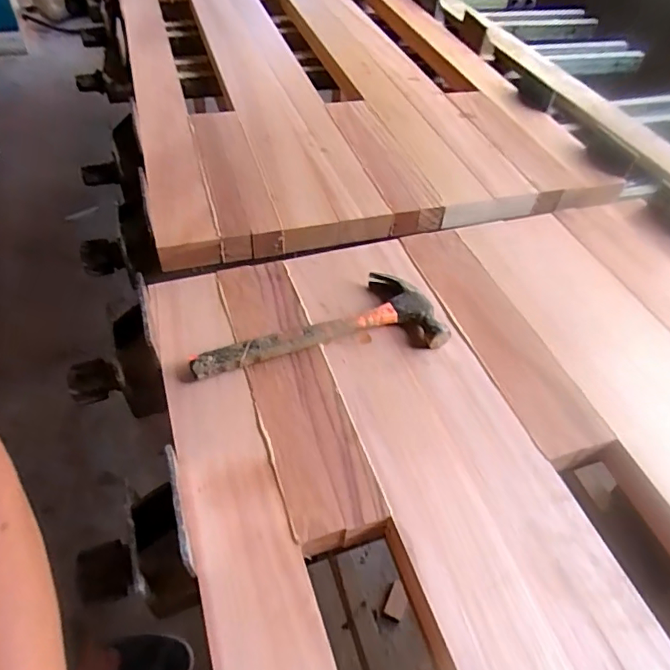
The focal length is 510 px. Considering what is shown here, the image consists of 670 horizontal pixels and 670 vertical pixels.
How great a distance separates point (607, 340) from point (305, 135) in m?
0.69

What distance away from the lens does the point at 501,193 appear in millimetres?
884

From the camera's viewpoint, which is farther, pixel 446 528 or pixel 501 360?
pixel 501 360

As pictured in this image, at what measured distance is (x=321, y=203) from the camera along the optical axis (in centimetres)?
84.4

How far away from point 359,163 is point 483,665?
785 millimetres

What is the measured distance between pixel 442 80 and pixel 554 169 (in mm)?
635

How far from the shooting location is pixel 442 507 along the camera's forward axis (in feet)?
1.60

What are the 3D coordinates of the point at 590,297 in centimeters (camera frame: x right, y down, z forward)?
(33.2, -4.8, 66.0)

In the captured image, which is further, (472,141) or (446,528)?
(472,141)

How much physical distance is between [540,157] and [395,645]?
3.518 feet

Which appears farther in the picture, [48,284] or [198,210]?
[48,284]

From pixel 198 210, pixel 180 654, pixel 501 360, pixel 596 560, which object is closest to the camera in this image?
pixel 596 560

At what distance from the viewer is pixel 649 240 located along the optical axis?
0.79 meters

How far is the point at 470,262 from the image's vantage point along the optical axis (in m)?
0.72

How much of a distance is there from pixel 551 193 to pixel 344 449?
616 mm

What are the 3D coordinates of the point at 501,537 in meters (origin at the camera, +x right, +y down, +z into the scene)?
(0.154, 0.187, 0.470)

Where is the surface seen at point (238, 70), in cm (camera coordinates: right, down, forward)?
(-26.4, -72.4, 139.2)

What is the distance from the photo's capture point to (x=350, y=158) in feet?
3.10

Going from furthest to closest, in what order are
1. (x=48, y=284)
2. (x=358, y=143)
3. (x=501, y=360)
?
1. (x=48, y=284)
2. (x=358, y=143)
3. (x=501, y=360)

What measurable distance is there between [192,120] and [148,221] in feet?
1.25

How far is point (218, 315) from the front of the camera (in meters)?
0.64

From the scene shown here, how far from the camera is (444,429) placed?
546 millimetres

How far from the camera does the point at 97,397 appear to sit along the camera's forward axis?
62.4 centimetres
